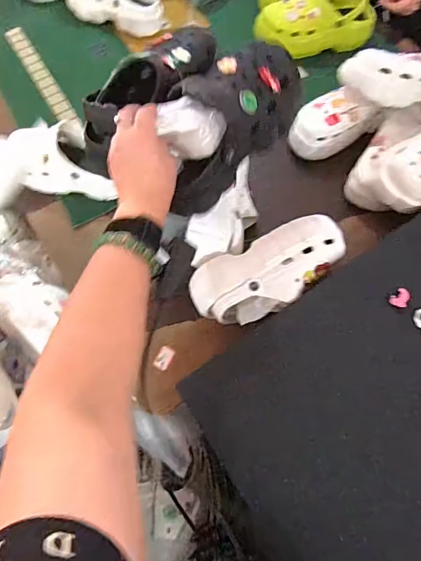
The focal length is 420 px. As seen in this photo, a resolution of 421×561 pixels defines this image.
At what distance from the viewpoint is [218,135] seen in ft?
1.595

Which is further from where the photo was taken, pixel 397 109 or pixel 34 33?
pixel 34 33

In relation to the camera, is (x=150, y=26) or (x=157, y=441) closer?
(x=157, y=441)

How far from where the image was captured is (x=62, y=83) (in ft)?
3.134

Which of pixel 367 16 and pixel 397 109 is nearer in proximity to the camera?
pixel 397 109

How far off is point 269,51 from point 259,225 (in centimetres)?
35.1

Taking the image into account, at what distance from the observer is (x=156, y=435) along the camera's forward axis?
767 millimetres

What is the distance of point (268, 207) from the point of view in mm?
832

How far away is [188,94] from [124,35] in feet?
2.183

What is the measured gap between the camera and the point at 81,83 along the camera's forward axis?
0.949 metres

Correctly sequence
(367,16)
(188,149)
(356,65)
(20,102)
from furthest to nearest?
(20,102) > (367,16) > (356,65) > (188,149)

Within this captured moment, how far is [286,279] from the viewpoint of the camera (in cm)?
65.5

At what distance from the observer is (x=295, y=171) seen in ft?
2.722

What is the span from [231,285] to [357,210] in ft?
1.010

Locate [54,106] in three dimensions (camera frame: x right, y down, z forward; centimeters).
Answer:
(-34.8, -39.0, 89.6)

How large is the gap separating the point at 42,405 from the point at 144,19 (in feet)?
3.213

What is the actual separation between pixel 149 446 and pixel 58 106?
2.393 feet

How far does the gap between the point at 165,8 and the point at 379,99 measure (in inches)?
23.73

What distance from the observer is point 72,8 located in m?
0.980

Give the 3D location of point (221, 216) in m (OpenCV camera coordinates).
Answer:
(0.018, -0.108, 0.701)

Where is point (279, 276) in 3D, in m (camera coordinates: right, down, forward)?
(0.104, -0.008, 0.654)

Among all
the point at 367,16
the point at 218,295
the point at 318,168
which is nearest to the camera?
the point at 218,295

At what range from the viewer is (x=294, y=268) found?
0.658 meters
